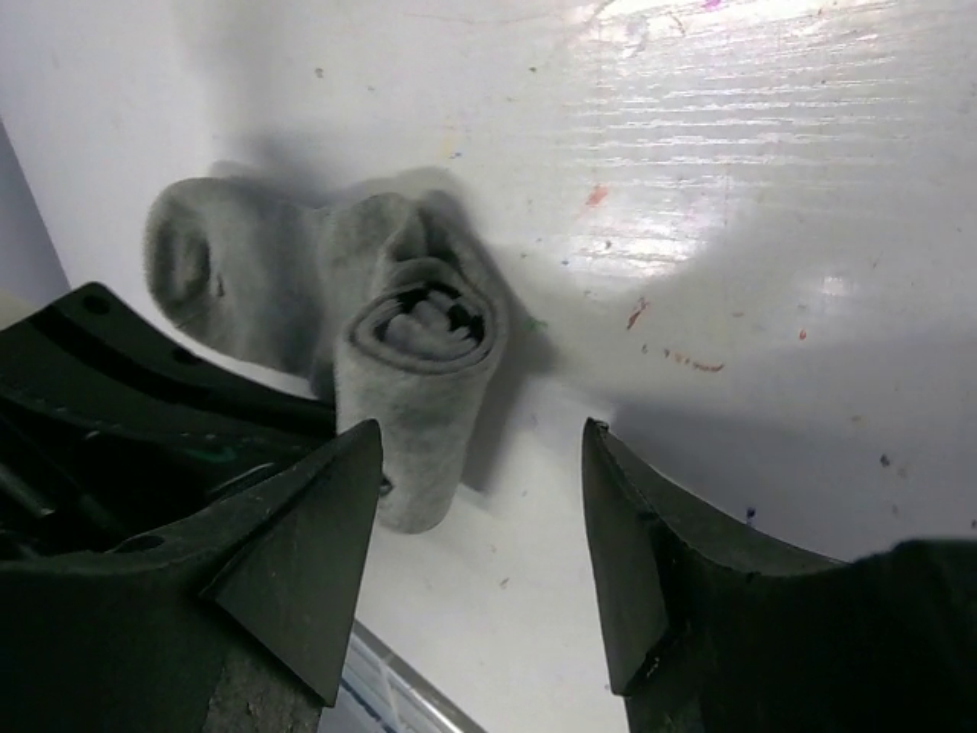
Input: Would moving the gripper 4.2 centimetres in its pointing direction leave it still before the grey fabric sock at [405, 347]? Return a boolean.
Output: false
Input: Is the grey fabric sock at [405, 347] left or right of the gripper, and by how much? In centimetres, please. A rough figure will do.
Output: left by 2
